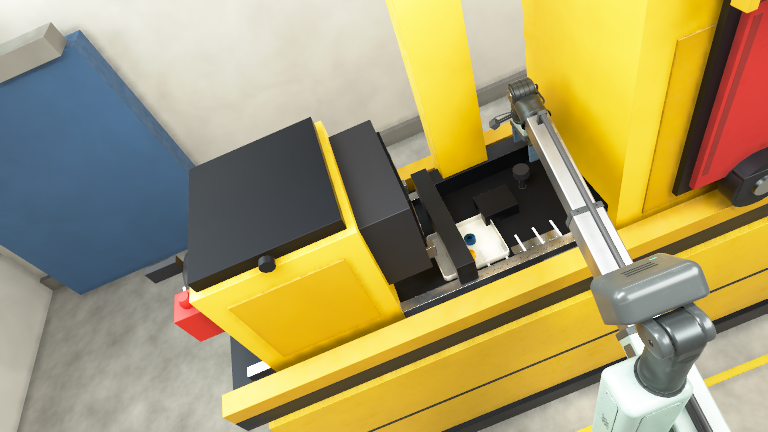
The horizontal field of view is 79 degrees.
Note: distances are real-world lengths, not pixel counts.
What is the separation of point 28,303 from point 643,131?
3727 mm

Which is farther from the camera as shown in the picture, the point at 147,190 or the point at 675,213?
the point at 147,190

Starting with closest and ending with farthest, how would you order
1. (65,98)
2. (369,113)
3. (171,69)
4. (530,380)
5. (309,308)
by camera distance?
1. (309,308)
2. (530,380)
3. (65,98)
4. (171,69)
5. (369,113)

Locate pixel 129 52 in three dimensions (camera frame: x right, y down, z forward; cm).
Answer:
(-133.6, -85.8, 244.4)

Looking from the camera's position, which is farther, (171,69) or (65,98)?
(171,69)

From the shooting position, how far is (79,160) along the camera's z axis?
8.442ft

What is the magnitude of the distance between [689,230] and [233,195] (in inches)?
51.02

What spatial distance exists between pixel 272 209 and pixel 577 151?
0.92 meters

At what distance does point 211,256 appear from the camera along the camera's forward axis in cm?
113.9

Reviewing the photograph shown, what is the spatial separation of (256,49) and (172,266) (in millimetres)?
1678

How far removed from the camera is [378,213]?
1177 millimetres

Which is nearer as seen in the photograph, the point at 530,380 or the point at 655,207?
the point at 655,207

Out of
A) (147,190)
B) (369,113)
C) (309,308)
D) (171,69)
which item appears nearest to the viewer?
(309,308)

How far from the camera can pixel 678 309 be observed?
1.946 feet

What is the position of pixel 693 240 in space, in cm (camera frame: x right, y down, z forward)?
(92.7, 7.3, 139.5)

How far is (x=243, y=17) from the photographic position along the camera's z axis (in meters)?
2.48

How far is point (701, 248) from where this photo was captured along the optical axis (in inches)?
55.79

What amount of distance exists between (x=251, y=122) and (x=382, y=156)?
1.87m

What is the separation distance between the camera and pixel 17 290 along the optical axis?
3103mm

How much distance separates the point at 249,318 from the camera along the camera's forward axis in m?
1.22

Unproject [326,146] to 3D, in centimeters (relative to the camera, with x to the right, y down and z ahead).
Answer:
(-16.6, -20.0, 134.0)

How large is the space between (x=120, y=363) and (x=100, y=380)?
0.14 metres

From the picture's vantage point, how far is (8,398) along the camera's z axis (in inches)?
107.86
